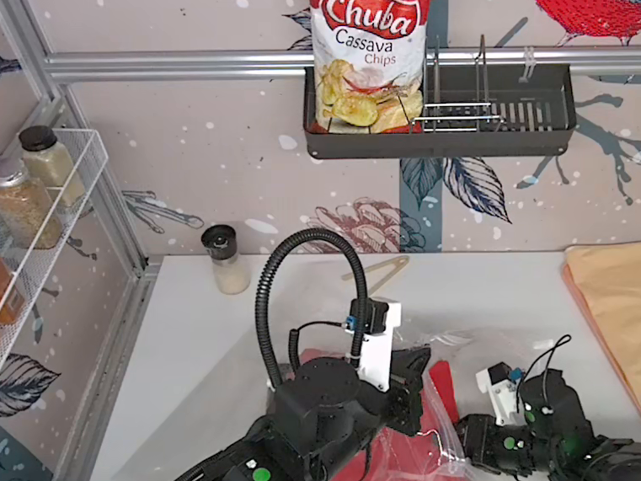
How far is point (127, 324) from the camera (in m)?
1.173
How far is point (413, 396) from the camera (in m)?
0.616
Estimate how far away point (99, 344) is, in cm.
116.5
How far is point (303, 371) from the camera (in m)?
0.540
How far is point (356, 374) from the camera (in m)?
0.546
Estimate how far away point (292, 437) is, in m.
0.529
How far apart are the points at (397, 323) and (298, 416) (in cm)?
16.0
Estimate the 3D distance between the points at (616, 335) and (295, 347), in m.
0.688
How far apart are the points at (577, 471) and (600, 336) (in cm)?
43.7
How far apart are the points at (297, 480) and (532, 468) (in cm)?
34.6
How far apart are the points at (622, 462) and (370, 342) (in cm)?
30.5
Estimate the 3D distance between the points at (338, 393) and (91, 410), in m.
0.743
